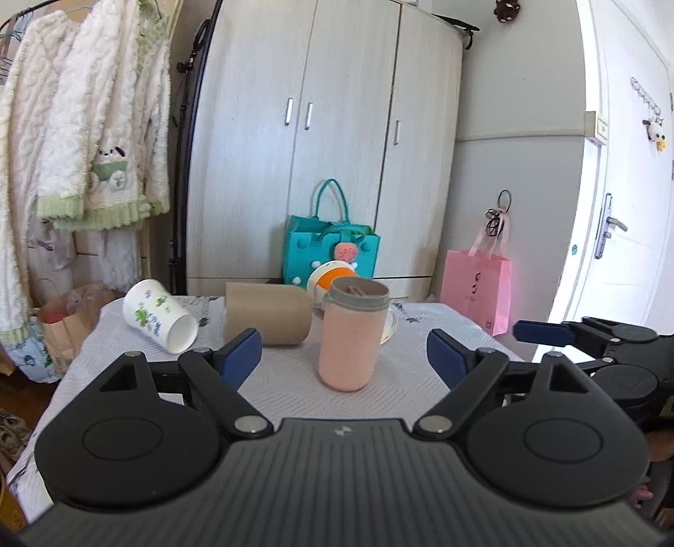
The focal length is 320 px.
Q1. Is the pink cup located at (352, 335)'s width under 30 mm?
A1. no

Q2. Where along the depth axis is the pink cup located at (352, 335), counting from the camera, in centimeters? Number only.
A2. 28.8

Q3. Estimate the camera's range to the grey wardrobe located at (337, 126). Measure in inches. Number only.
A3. 41.4

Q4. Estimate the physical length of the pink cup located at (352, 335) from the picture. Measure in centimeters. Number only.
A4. 12.1

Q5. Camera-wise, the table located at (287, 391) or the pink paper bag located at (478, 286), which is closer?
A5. table

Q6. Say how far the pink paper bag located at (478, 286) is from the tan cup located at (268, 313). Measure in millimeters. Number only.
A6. 886

